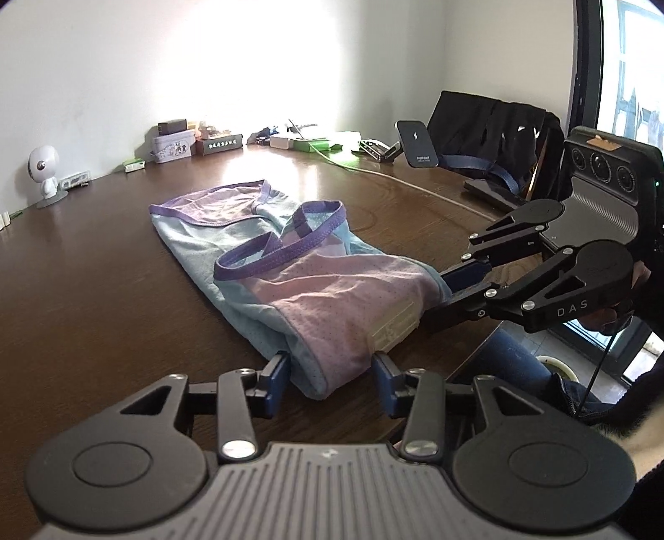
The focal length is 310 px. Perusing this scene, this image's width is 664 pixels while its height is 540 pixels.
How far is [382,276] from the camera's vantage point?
181mm

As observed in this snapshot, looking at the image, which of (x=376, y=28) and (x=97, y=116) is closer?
(x=97, y=116)

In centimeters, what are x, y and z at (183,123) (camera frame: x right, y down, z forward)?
(-35.5, -35.4, 63.3)

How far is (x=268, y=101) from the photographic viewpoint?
804 mm

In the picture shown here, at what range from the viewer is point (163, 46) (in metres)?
0.543

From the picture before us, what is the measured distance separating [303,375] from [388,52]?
119.7 cm

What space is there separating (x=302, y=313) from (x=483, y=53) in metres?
1.406

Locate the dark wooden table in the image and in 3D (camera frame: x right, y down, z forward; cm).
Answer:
[81,299], at (-22.9, 2.5, 21.8)

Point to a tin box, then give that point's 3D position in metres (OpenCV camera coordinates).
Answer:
[173,146], at (-0.373, -0.294, 0.632)

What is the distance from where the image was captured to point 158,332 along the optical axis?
0.194 metres

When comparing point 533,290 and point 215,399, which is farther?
point 533,290

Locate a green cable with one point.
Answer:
[332, 159]

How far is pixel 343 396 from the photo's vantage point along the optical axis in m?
0.162

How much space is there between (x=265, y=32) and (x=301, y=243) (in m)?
0.822

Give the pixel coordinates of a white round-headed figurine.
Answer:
(44, 176)

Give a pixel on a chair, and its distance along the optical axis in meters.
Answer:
[496,127], 0.784 meters

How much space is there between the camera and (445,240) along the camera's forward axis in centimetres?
32.2

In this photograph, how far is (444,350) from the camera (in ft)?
0.629

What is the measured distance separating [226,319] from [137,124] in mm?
697

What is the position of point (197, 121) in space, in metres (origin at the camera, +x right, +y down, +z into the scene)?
(-0.351, -0.391, 0.702)

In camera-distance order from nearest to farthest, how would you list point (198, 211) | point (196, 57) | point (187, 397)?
point (187, 397) → point (198, 211) → point (196, 57)

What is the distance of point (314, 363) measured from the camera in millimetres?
143

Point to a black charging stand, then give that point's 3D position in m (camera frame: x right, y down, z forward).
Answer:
[418, 144], at (0.145, -0.212, 0.486)
